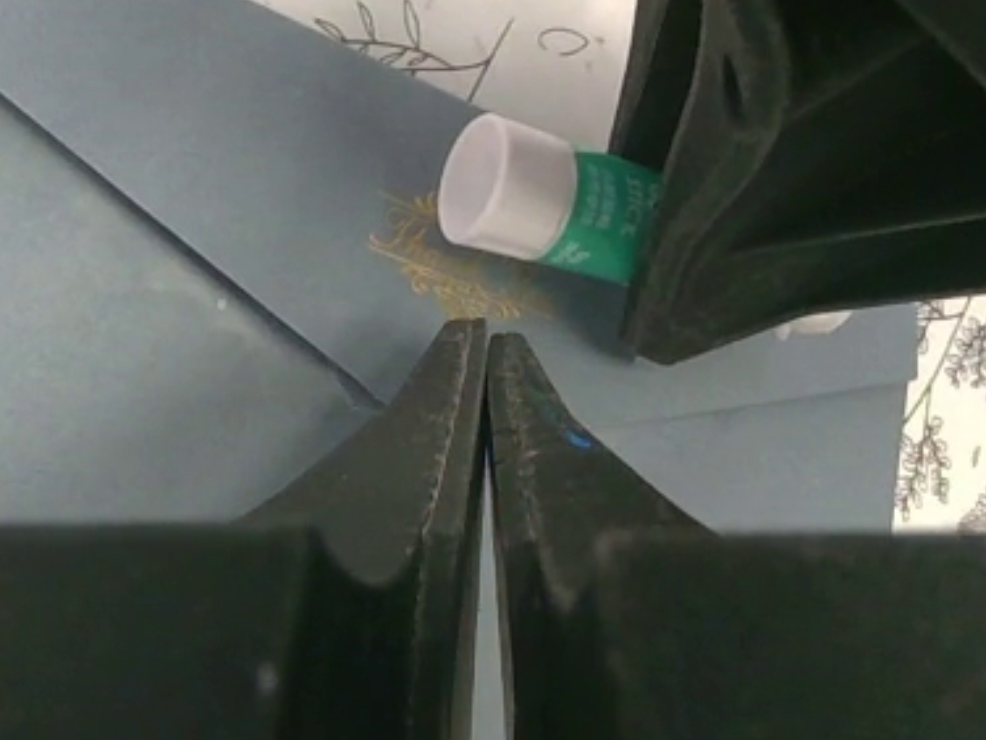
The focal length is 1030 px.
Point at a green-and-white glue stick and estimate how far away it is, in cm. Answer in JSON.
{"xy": [525, 195], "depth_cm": 14.6}
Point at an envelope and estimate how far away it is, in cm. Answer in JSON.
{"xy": [59, 234], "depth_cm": 14.1}
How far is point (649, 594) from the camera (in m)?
0.032
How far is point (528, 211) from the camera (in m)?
0.147
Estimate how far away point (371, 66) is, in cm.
16.9
